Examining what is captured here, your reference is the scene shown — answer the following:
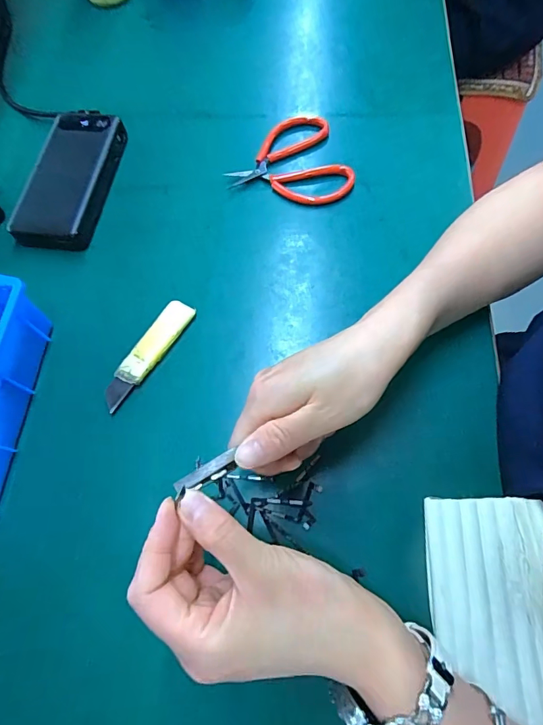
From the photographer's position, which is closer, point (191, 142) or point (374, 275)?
point (374, 275)

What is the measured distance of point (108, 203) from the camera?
0.436 m

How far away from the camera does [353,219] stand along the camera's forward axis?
402 millimetres

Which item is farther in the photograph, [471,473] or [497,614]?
[471,473]

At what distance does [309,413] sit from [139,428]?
6.43 inches

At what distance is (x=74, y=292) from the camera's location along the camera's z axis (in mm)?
402

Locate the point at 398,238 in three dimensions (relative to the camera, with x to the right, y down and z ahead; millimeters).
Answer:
(117, -115, 391)

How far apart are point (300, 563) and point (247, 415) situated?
8.4cm

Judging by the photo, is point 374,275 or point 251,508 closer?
point 251,508

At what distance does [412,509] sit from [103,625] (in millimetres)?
228

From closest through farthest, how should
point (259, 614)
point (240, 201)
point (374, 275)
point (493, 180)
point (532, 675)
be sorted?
point (259, 614) < point (532, 675) < point (374, 275) < point (240, 201) < point (493, 180)

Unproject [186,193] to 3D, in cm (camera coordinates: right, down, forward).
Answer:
(-8.7, -17.5, 43.5)

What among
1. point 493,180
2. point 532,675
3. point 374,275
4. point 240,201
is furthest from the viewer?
point 493,180

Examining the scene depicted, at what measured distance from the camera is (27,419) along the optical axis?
0.351 meters

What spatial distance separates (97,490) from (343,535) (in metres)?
0.187

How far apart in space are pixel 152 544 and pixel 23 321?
0.726 ft

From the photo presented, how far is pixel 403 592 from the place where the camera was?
0.952 ft

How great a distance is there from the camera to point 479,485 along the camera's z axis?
12.05 inches

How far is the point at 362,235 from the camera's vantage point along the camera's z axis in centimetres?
39.6

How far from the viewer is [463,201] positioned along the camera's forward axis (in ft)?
1.288

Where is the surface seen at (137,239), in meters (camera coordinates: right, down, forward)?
(-0.132, -0.123, 0.420)

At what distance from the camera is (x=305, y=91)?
18.54 inches

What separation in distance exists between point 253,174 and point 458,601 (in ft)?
1.295
